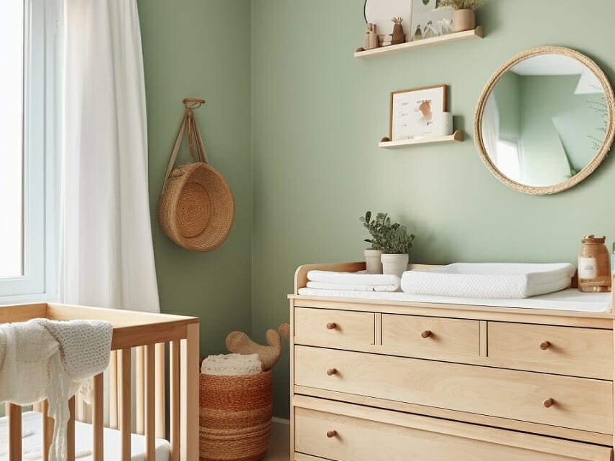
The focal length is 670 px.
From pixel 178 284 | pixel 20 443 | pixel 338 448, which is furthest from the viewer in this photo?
pixel 178 284

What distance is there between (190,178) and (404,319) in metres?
1.19

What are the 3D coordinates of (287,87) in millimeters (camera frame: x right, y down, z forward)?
(-92, -679, 3216)

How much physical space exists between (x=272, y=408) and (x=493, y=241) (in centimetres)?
126

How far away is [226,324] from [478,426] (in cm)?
146

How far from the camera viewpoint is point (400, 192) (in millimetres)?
2839

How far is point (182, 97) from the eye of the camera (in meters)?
3.01

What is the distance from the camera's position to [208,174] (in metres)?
2.96

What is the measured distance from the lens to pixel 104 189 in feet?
8.44

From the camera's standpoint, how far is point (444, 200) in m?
2.71

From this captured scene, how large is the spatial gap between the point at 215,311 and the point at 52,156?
100cm

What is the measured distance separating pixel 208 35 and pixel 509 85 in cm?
140

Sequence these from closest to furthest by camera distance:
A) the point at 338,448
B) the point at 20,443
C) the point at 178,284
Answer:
the point at 20,443 < the point at 338,448 < the point at 178,284

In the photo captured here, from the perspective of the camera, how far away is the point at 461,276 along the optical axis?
2.10m

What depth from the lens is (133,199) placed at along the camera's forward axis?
267cm

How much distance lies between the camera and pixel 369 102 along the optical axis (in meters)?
2.93

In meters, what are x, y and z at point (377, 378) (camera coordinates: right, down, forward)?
(0.24, 0.50, 2.28)

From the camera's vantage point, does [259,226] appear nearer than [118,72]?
No

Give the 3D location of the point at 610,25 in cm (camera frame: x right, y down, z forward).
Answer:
(107, -72, 232)

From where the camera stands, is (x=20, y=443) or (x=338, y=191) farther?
(x=338, y=191)

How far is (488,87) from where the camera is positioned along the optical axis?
8.38ft

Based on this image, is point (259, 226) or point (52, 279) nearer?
point (52, 279)

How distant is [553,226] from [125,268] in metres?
1.63
